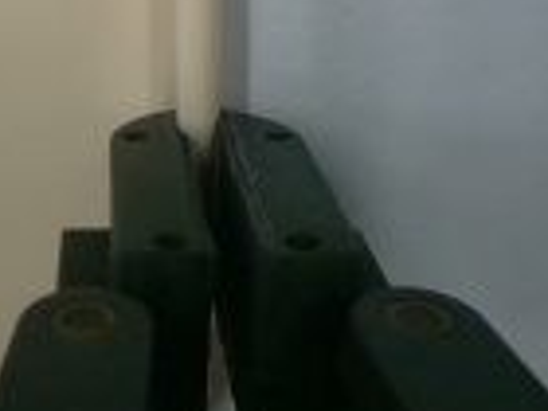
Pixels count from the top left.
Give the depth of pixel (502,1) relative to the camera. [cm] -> 10.8 centimetres
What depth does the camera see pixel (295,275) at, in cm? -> 7.2 centimetres
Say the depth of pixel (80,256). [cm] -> 8.3 centimetres
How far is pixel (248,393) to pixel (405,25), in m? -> 0.053 metres
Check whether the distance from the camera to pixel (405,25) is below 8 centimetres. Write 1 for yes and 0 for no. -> 0
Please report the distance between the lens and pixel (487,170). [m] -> 0.114 metres
